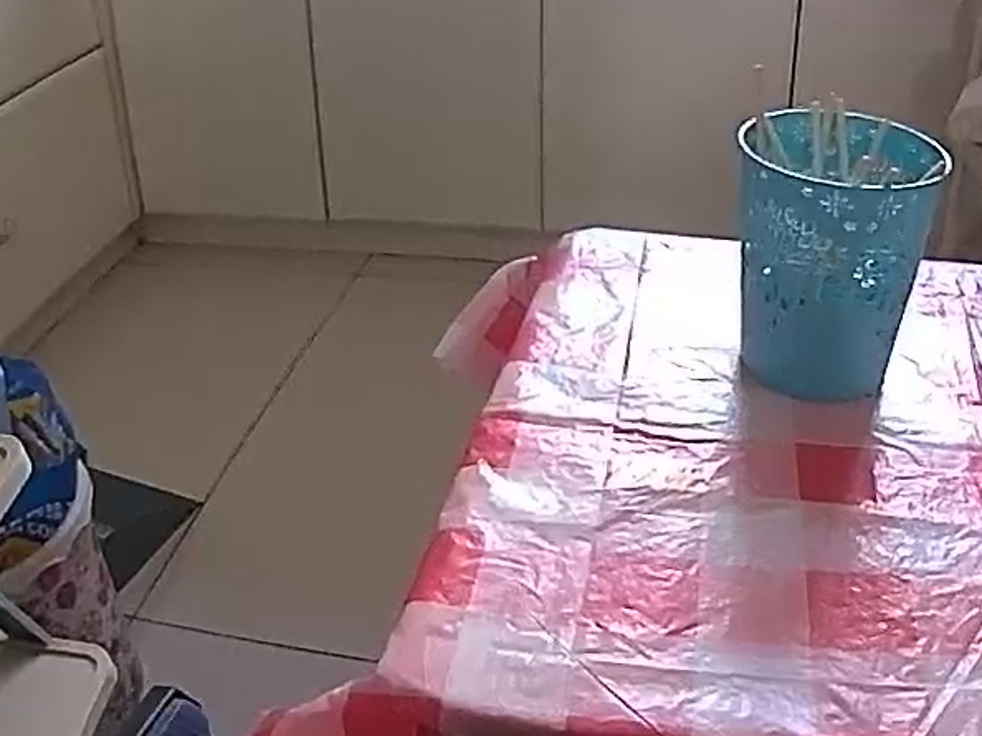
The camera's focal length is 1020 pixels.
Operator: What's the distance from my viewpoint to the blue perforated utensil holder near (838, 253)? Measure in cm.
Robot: It's 59.1 centimeters away.
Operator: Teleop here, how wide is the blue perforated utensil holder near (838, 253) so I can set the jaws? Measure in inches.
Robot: It measures about 4.5 inches.
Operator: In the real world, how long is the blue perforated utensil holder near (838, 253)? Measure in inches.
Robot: Roughly 7.8 inches.
